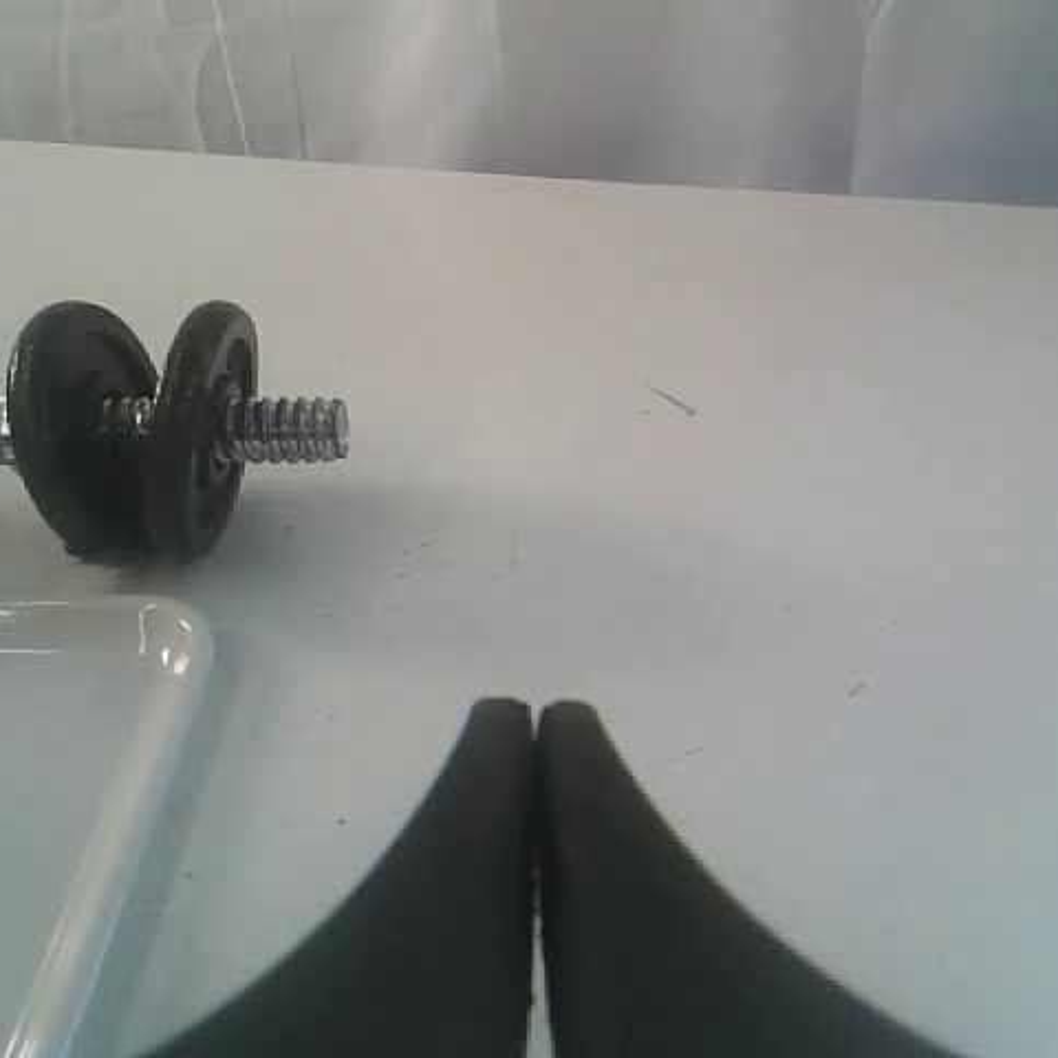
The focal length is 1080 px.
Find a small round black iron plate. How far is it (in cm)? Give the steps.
Location: (78, 358)
Endpoints: (74, 555), (84, 302)
Size in the image = √((84 − 74)² + (555 − 302)²) = 253 px
Real size ≈ 8.5 cm
Depth = focal length × real size ÷ size in the image = 1080 × 8.5 ÷ 253 = 36.3 cm
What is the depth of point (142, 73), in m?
0.747
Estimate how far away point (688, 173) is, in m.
0.691
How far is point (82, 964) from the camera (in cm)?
27.4
